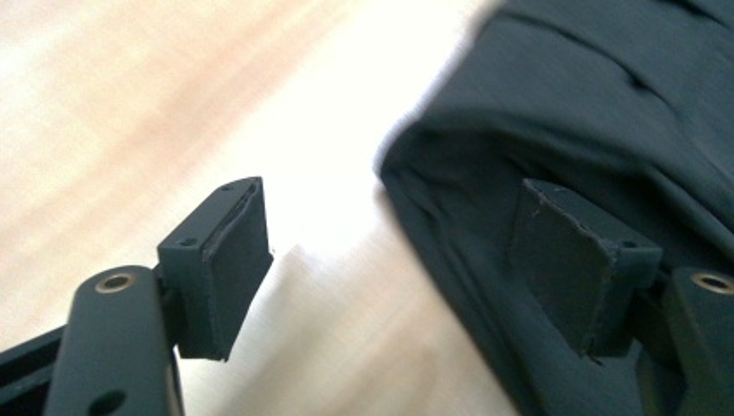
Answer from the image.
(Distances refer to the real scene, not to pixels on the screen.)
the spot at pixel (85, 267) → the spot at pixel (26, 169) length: 2 in
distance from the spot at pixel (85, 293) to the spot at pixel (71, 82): 5 in
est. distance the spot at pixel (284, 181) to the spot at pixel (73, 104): 3 in
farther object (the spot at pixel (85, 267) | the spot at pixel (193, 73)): the spot at pixel (193, 73)
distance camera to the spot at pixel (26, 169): 5 in
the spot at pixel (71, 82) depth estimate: 6 in
